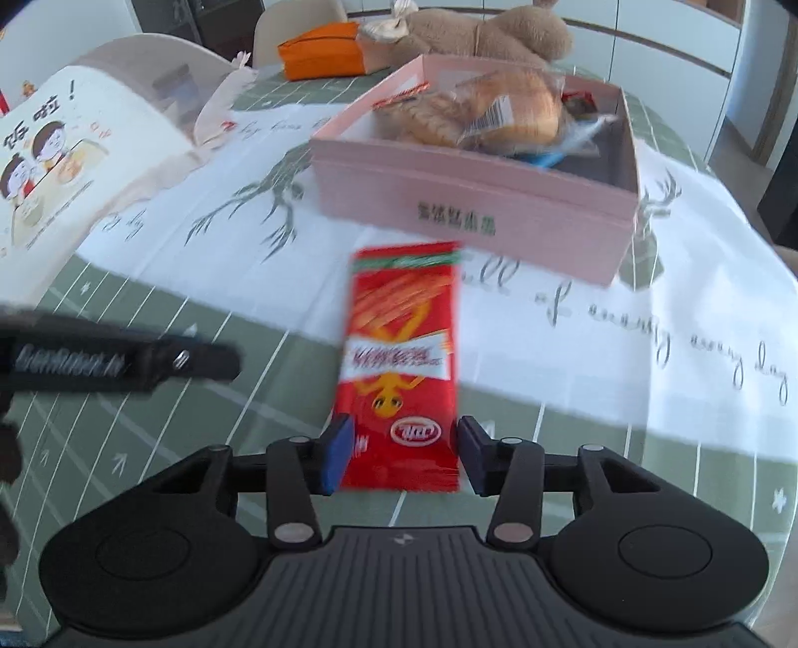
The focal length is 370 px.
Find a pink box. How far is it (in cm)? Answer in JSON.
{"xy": [569, 221], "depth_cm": 17.6}
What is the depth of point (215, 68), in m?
0.499
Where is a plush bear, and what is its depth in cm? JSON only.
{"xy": [530, 34], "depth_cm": 30.0}
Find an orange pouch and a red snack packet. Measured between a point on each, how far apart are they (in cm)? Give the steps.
Orange pouch: pixel (328, 50), depth: about 40.2 cm
Red snack packet: pixel (397, 386), depth: about 16.4 cm
Difference in the image plane: about 43.6 cm
Depth difference = 40.2 - 16.4 = 23.8 cm
Total distance = sqrt(difference in the image plane^2 + depth difference^2) = sqrt(43.6^2 + 23.8^2) = 49.7 cm
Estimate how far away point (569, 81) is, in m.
0.253
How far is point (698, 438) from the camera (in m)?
0.146
